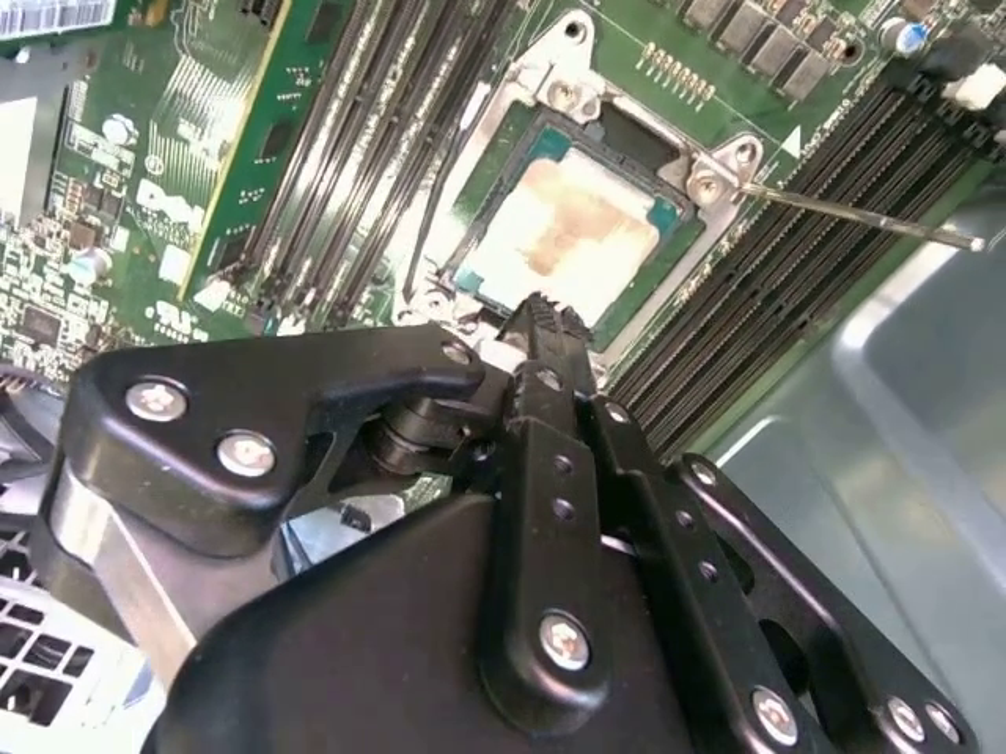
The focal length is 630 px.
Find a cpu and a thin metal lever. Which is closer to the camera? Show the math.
Cpu: at (557, 237), depth ≈ 17.4 cm
Thin metal lever: at (866, 220), depth ≈ 12.7 cm
Comparison: 12.7 < 17.4
Answer: thin metal lever
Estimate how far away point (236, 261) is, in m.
0.176
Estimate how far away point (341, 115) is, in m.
0.163
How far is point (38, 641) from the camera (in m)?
0.219
